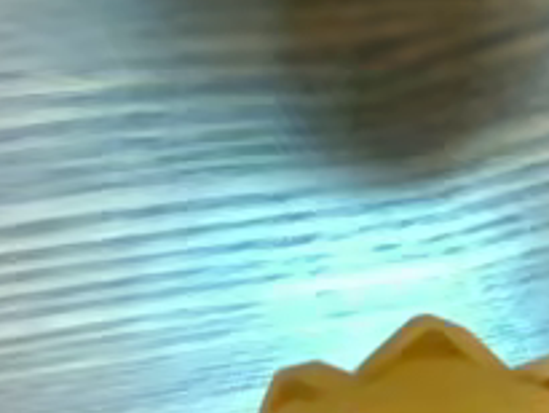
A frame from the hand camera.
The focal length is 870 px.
Query: distance from camera to the point at column 411, row 280?
(1) 6.9 cm
(2) 29.6 cm
(3) 14.3 cm
Result: 3
Query: What depth does the camera see the point at column 504, row 395 at?
(1) 8.2 cm
(2) 4.1 cm
Result: 1
Query: How far does the point at column 451, row 183 lie from the point of view of this shot?
(1) 8.4 cm
(2) 13.3 cm
Result: 2
Query: So how far is the point at column 451, row 183 from the point at column 20, row 229?
(1) 6.7 cm
(2) 4.1 cm
(3) 2.5 cm
Result: 1
Query: Which of these is closer to the viewer: the point at column 22, row 248 or the point at column 357, row 392?
(1) the point at column 22, row 248
(2) the point at column 357, row 392
Result: 2
